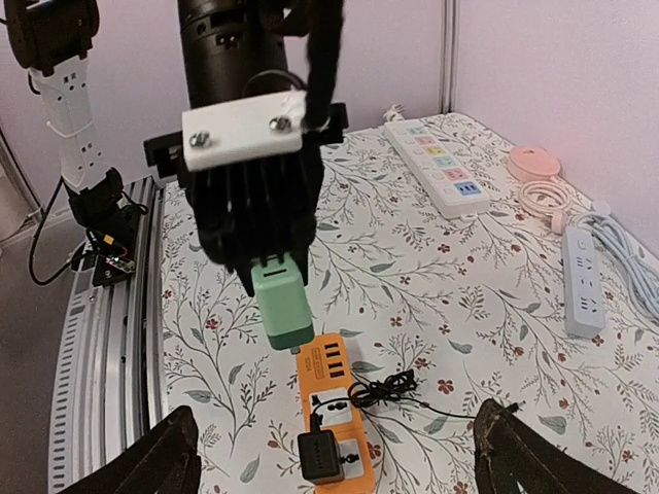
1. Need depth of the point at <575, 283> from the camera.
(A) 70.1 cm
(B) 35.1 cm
B
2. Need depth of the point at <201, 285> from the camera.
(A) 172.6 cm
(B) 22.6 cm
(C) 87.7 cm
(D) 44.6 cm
D
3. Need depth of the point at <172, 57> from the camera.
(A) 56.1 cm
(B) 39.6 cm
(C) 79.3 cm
A
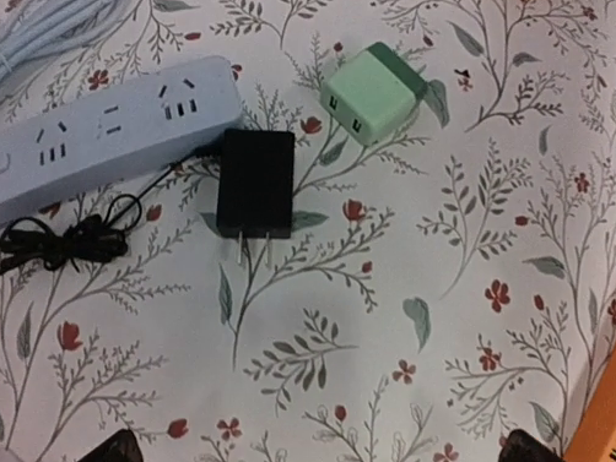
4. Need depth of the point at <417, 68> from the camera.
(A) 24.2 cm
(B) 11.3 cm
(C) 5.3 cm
A
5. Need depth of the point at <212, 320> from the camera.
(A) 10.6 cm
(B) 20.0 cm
B
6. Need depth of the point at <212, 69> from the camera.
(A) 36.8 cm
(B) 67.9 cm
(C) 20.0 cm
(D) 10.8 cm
C
